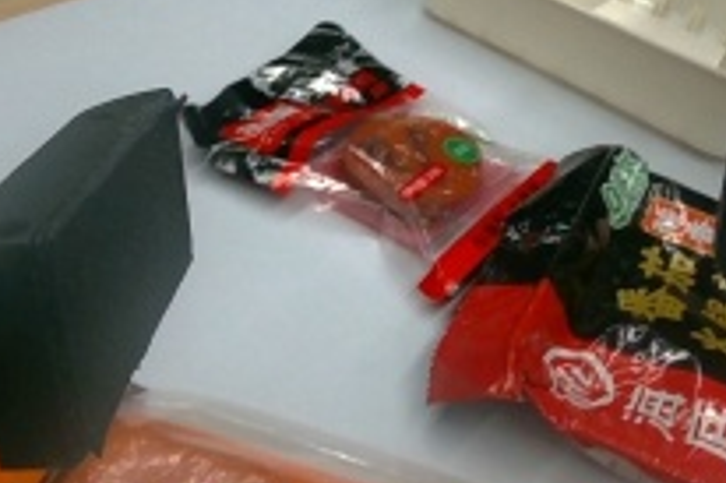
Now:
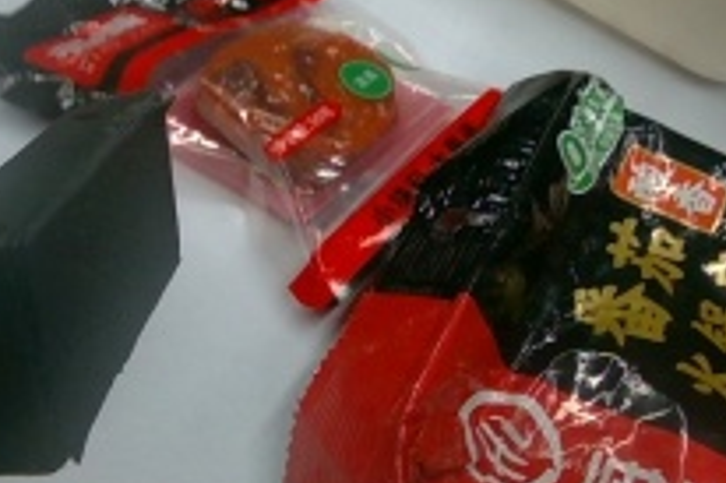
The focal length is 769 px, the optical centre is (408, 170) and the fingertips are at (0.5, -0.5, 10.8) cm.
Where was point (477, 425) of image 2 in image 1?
[555, 368]
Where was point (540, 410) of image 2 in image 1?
[598, 361]
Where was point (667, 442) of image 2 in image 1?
[686, 378]
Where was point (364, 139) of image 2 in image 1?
[462, 191]
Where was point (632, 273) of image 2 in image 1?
[658, 280]
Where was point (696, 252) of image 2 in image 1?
[703, 268]
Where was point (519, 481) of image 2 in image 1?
[586, 401]
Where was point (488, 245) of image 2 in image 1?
[556, 256]
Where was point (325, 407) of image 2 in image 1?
[453, 353]
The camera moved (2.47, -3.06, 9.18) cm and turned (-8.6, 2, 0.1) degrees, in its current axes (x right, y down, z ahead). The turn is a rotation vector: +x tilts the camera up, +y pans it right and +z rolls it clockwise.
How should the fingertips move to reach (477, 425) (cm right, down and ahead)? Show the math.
Same point in image 1: (555, 368)
Lens distortion: small
Without the rotation = (555, 368) rotated by (8.6, -2, -0.1) degrees = (524, 248)
Disparity in y = 248 - 425 = -177 px
Pixels from centre = 248 - 170 = 78 px
Depth = (focal length * move down - pixels from centre * move ahead) / disparity = (769 * (-3.06) - 78 * 9.18) / (-177) = (-2353.14 - 716.04) / (-177) = -3069.18 / (-177) = 17.3 cm
Right of the camera = (x - centre x) * depth / focal length = (477 - 408) * 17.3 / 769 = 1.6 cm
Down from the camera = (y - centre y) * depth / focal length = (425 - 170) * 17.3 / 769 = 5.7 cm
From the fingertips = (right, down, depth) - fingertips = (1.6, 5.7, 17.3) - (0.5, -0.5, 10.8) = (1.1, 6.2, 6.5) cm
Would closing now pinch that exact spot? no
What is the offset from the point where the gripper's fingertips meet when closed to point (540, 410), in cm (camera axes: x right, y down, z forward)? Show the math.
Same point in image 1: (598, 361)
Lens distortion: small
Without the rotation = (598, 361) rotated by (8.6, -2, -0.1) degrees = (566, 241)
Disparity in y = 241 - 410 = -169 px
Pixels from centre = 241 - 170 = 71 px
Depth = (focal length * move down - pixels from centre * move ahead) / disparity = (769 * (-3.06) - 71 * 9.18) / (-169) = (-2353.14 - 651.78) / (-169) = -3004.92 / (-169) = 17.8 cm
Right of the camera = (x - centre x) * depth / focal length = (540 - 408) * 17.8 / 769 = 3.1 cm
Down from the camera = (y - centre y) * depth / focal length = (410 - 170) * 17.8 / 769 = 5.6 cm
From the fingertips = (right, down, depth) - fingertips = (3.1, 5.6, 17.8) - (0.5, -0.5, 10.8) = (2.6, 6.1, 7.0) cm
Would closing now pinch that exact spot? no
